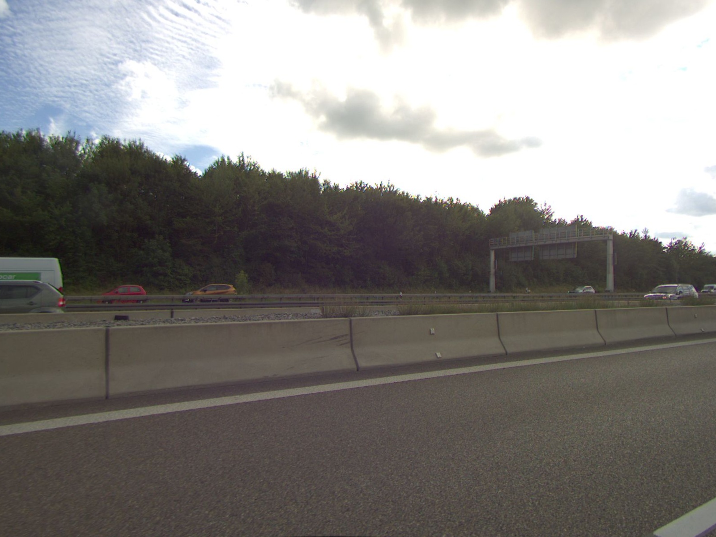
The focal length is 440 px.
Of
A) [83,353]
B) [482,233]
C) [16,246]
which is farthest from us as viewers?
[482,233]

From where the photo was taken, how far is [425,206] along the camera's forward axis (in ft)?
220

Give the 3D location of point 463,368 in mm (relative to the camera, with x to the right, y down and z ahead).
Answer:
(1693, 1559, 7199)

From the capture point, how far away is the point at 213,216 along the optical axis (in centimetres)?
4924

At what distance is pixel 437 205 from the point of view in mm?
66923

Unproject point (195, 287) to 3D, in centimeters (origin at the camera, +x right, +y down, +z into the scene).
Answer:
(-1703, 191, 4540)

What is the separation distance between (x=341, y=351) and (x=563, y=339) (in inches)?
224

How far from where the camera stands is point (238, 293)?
3069 cm

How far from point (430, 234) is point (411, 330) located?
191 feet

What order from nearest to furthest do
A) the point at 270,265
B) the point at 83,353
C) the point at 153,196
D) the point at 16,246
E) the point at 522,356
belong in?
the point at 83,353 → the point at 522,356 → the point at 16,246 → the point at 153,196 → the point at 270,265

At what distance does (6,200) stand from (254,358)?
47392 millimetres

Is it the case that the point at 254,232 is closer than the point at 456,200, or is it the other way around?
the point at 254,232

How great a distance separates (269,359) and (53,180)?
44.2 metres

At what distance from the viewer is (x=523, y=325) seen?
9.54 metres

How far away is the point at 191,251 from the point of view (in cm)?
4707

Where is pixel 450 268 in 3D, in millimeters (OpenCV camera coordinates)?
(13754, 33, 66844)

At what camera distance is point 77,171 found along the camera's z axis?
41.4m

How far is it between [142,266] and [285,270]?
16493 millimetres

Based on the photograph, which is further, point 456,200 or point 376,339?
point 456,200

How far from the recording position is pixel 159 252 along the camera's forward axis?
4426cm

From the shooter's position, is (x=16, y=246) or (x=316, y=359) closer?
(x=316, y=359)

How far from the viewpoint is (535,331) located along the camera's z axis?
970cm

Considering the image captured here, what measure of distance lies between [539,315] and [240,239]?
1824 inches
